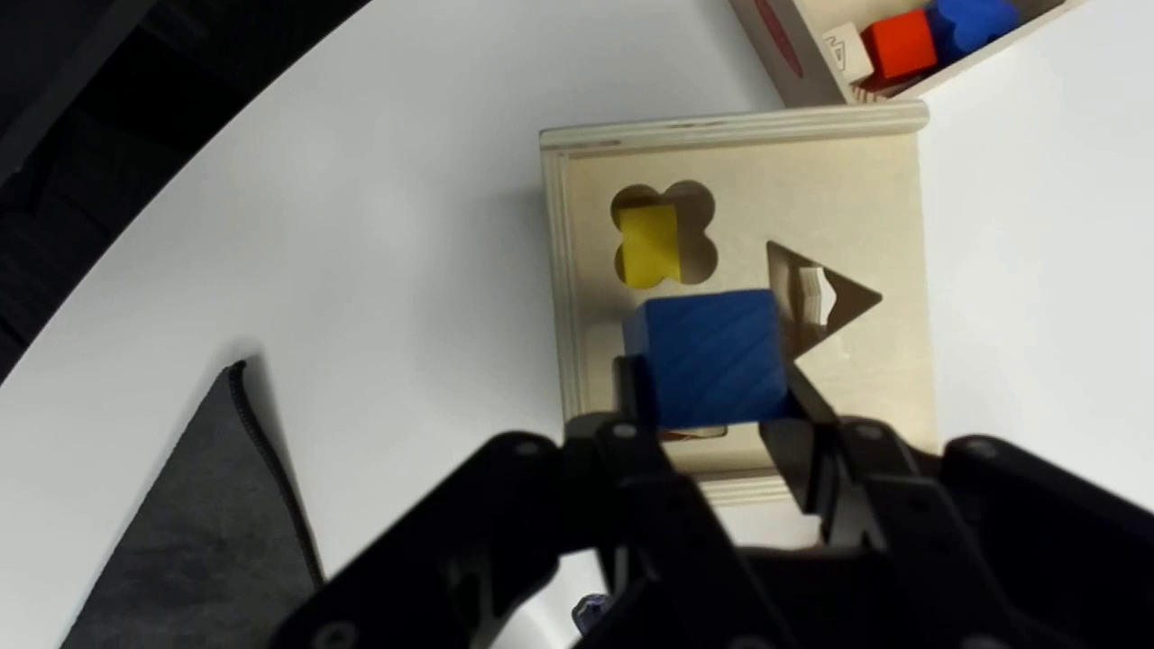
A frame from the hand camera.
Q1. If the blue cube at (703, 341) were moved to the other side of the flat-faced red block at (899, 39), which way would it travel in the picture, right or left?
A1. Right

Q2. If the robot turned its wrist camera as little as possible so that the plain wood block at (843, 39) ended up dead centre, would it turn left or right?
A2. Right

Q3. Suppose a caption reads 'the blue cube at (703, 341) appears on the right side of the flat-faced red block at (899, 39)'. Is the caption in error?
A3. Yes

Q4. To crop this photo so the yellow block at (651, 260) is cut out but the plain wood block at (843, 39) stays in, which side should be trimmed: left or right?
A4. Left

Q5. If the gripper ignored the item closer to the image's bottom edge, which of the blue cube at (703, 341) or the plain wood block at (843, 39) would it pick?
A5. The plain wood block

